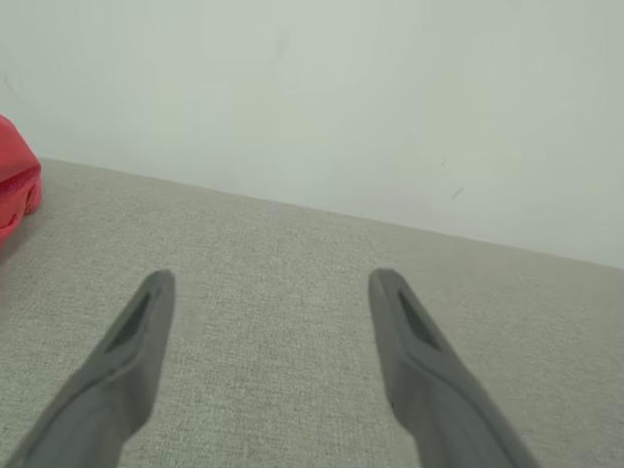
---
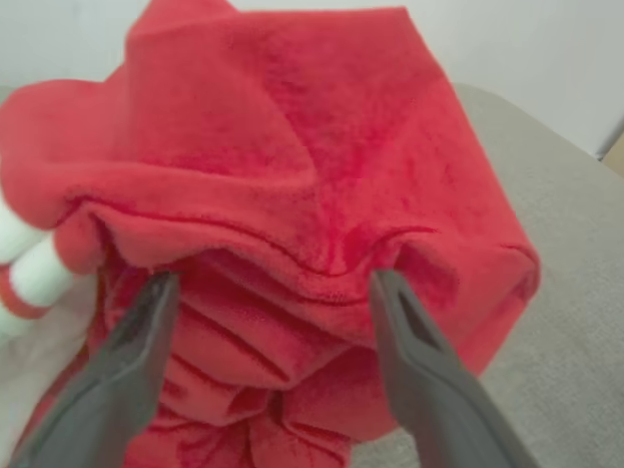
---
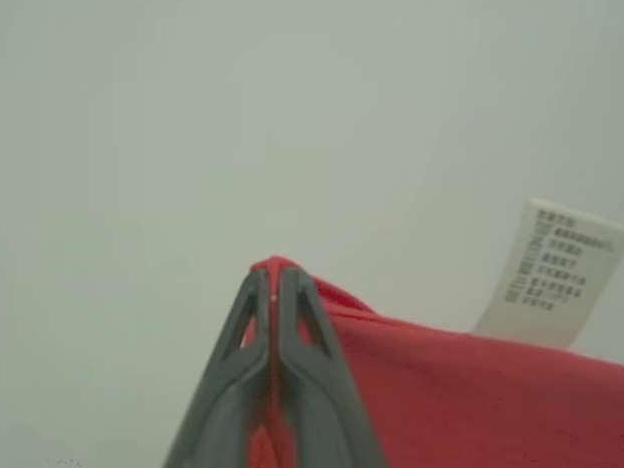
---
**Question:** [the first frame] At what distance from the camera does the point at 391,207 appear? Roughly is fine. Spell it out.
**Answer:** sixty-eight centimetres

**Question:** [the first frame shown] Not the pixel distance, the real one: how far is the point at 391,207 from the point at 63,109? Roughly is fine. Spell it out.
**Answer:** forty-five centimetres

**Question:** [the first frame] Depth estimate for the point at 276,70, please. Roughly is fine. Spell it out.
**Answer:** sixty centimetres

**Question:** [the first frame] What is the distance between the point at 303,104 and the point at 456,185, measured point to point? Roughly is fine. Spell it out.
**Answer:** twenty-three centimetres

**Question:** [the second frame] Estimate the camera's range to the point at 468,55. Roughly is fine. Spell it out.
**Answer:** eighty centimetres

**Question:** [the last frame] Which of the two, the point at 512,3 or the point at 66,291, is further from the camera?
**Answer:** the point at 512,3

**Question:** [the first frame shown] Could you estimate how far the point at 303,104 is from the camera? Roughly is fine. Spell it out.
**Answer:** sixty-two centimetres

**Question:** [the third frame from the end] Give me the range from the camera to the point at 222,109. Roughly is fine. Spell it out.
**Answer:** sixty-two centimetres

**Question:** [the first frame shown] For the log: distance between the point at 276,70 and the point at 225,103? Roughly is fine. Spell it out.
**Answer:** seven centimetres

